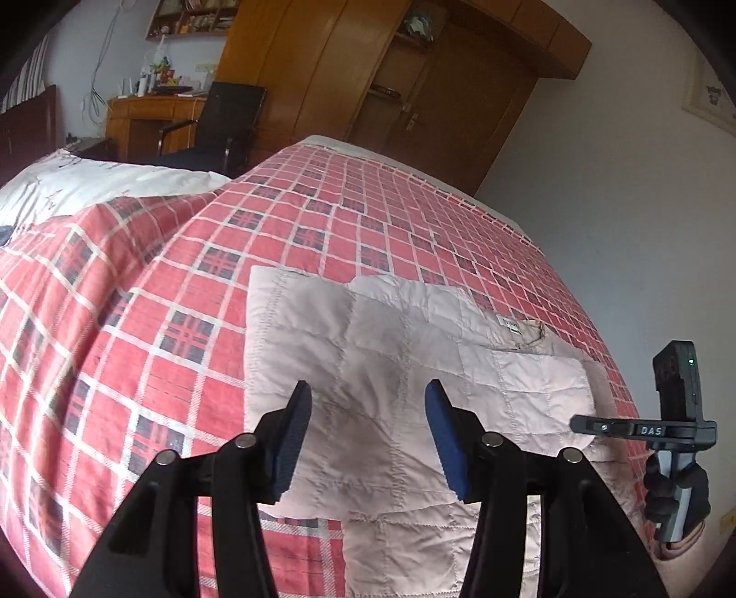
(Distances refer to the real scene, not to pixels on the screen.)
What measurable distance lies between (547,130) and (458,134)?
2.817 ft

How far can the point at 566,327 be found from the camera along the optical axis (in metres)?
0.533

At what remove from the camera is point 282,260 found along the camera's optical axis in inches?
12.60

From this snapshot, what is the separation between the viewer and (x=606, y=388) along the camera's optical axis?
34.9 centimetres

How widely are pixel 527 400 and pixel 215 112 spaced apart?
219.4 centimetres

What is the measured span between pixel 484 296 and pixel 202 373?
1.411ft

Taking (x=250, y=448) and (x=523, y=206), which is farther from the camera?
(x=523, y=206)

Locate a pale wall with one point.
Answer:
(621, 207)

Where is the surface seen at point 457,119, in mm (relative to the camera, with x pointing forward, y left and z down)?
(2039, -808, -1771)

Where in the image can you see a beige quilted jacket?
(391, 350)

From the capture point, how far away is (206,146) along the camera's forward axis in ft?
4.884

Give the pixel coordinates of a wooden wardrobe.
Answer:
(414, 92)

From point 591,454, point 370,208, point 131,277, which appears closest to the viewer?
point 131,277

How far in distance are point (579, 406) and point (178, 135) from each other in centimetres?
252.3

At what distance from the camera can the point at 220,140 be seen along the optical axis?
147.6cm

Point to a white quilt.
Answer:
[92, 184]

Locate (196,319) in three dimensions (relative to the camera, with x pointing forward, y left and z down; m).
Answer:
(0.219, 0.153, 0.005)

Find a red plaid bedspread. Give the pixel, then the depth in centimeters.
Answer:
[138,322], 19.0 centimeters

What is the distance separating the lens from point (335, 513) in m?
0.140

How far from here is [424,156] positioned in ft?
7.566

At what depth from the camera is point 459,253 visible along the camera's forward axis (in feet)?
1.774

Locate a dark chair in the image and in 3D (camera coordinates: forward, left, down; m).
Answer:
[221, 124], at (1.414, 0.996, -1.286)
